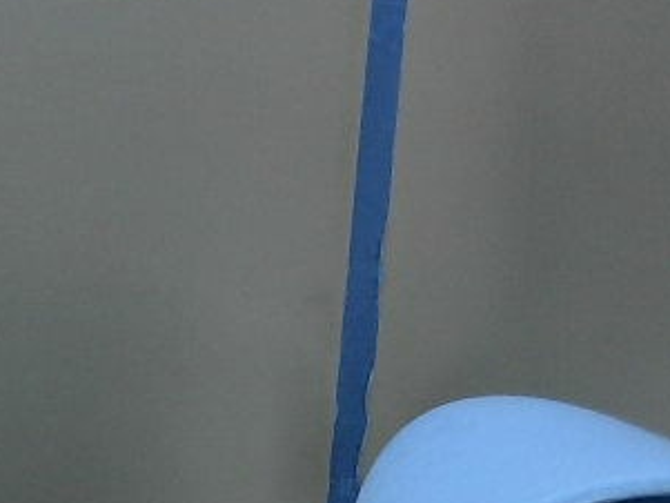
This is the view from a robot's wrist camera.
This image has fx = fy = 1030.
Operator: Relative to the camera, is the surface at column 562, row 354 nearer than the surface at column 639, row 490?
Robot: No
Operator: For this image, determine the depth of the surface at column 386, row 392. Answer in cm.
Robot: 26.6 centimeters
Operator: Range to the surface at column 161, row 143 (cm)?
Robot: 26.2 centimeters
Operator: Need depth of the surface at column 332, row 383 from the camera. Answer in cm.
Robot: 26.4 centimeters
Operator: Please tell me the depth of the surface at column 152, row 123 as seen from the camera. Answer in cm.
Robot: 26.2 centimeters
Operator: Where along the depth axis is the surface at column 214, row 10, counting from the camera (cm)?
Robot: 26.7 centimeters
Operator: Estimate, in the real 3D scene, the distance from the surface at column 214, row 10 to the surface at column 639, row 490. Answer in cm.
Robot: 16.4 centimeters
